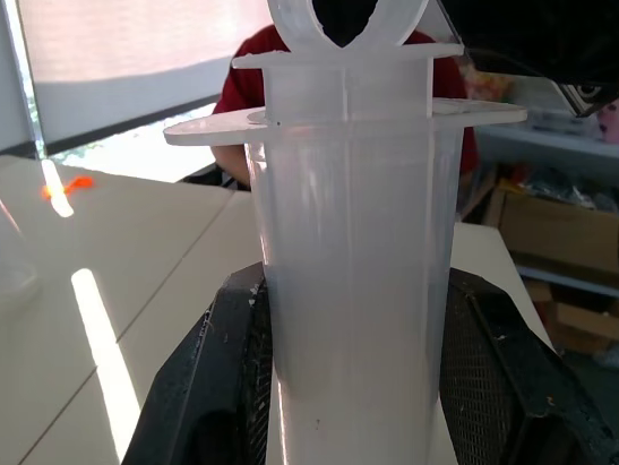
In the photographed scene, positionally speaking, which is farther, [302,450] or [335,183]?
[302,450]

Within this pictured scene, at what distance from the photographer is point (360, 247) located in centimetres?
7.6

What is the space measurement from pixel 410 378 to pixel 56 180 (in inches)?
28.70

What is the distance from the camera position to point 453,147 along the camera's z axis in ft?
0.24

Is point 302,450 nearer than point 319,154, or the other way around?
point 319,154

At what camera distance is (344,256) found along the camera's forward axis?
76mm

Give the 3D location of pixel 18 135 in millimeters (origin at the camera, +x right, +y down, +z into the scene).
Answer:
(-623, -209, 948)

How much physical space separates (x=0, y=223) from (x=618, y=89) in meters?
0.47

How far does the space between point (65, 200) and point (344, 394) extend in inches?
25.64

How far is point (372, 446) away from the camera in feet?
0.29

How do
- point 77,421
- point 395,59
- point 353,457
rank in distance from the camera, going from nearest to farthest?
1. point 395,59
2. point 353,457
3. point 77,421

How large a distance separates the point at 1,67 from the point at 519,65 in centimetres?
110.2

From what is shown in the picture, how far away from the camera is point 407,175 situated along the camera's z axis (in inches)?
2.86

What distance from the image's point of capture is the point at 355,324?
0.08 metres

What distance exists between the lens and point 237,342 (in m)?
0.07

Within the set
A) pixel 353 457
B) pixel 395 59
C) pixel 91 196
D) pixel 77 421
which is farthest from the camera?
pixel 91 196

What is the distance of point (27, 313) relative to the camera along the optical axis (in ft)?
1.38

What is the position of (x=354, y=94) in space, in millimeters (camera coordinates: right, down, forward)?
(7, -22, 70)

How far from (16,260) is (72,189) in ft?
0.85

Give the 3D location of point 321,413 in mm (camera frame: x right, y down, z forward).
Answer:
(3, 37, 89)

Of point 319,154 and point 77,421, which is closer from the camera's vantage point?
point 319,154

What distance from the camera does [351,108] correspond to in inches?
2.76
